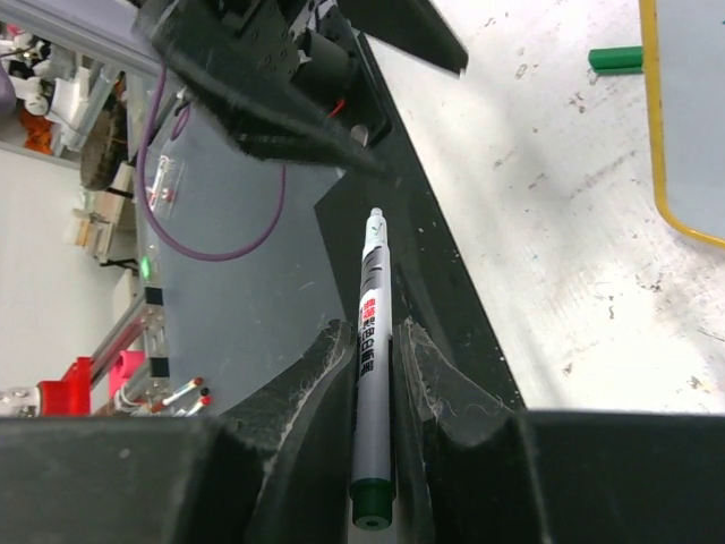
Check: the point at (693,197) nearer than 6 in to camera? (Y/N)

N

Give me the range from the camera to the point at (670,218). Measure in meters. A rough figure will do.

0.25 m.

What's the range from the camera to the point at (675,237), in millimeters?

Depth: 268 mm.

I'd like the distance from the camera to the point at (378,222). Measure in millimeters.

It's roughly 205 mm from the lens.

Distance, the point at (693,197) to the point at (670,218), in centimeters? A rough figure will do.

My estimate is 3 cm.

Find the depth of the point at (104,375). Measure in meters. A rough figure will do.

It's about 0.91 m away.

